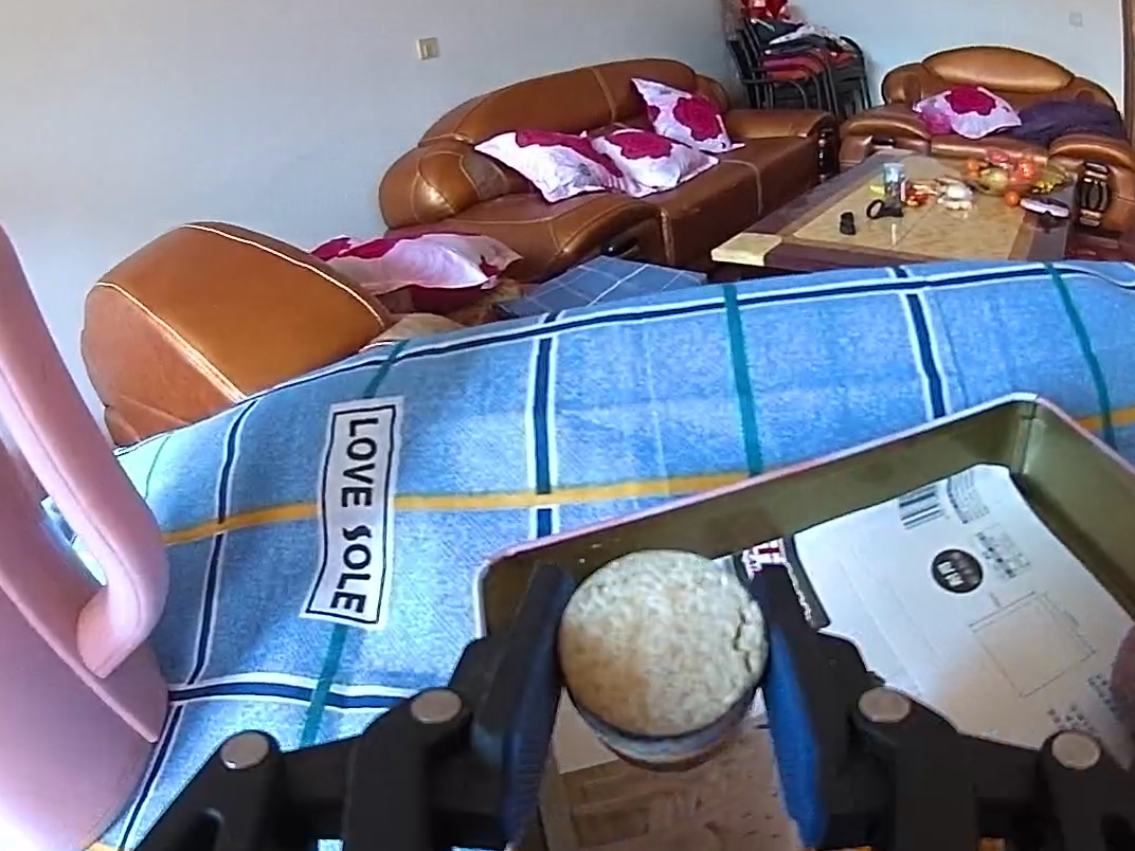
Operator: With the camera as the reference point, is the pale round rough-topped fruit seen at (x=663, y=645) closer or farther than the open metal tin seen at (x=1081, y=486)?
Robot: closer
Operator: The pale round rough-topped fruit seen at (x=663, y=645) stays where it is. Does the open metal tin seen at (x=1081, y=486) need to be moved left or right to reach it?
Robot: left
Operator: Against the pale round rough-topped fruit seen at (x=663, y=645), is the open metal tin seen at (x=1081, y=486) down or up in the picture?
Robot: up
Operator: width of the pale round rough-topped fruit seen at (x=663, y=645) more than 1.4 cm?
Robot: yes
